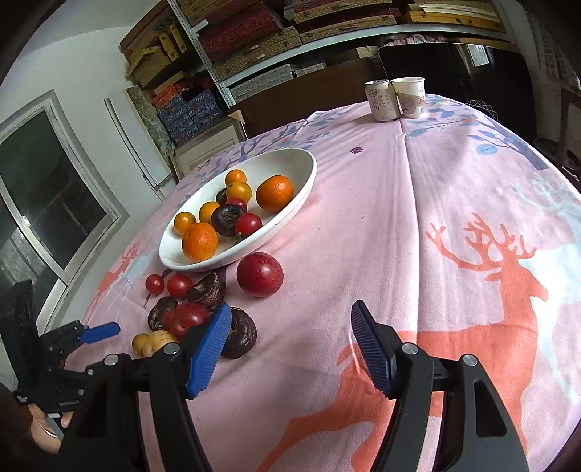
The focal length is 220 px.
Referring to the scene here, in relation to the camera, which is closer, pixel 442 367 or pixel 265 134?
pixel 442 367

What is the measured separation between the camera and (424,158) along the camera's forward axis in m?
0.238

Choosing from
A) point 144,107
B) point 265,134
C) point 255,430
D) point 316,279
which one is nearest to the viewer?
point 255,430

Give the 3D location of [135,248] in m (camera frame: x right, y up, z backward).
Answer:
(-0.364, -0.001, -0.430)

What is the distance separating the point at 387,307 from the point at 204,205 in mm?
269

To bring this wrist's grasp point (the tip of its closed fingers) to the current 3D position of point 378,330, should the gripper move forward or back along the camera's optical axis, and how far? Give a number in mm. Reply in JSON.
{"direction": "back", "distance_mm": 44}

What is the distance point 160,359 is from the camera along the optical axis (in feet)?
0.212

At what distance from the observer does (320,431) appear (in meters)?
0.094

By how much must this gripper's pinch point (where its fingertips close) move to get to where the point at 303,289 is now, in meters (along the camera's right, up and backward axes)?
(0.008, 0.002, -0.054)

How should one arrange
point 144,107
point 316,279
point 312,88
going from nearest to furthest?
1. point 316,279
2. point 312,88
3. point 144,107

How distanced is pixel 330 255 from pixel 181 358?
15.2 cm

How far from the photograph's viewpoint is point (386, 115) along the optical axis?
1.239ft

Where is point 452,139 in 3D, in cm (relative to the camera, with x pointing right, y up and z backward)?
(23.4, 15.8, -23.7)

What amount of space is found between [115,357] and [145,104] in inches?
74.47

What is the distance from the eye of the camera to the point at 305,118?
3.628 ft

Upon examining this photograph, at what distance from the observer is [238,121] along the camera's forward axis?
1.150m

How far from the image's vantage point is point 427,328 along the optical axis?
11.5 centimetres

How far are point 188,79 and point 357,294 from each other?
194.1 cm

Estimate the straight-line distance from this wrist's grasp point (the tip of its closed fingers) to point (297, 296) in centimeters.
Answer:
5.1

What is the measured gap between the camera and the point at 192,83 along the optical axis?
126.5 centimetres

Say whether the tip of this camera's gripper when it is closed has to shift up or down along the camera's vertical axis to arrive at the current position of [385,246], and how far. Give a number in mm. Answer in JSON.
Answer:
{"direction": "up", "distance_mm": 37}

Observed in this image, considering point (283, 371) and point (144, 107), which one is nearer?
point (283, 371)

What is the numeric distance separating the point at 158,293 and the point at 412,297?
0.969ft

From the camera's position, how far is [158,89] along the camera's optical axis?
3.736 feet

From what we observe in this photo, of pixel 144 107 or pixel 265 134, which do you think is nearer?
pixel 265 134

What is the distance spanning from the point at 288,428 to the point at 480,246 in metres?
0.188

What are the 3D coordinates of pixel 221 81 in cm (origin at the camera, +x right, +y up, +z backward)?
(-43.2, 101.0, -103.4)
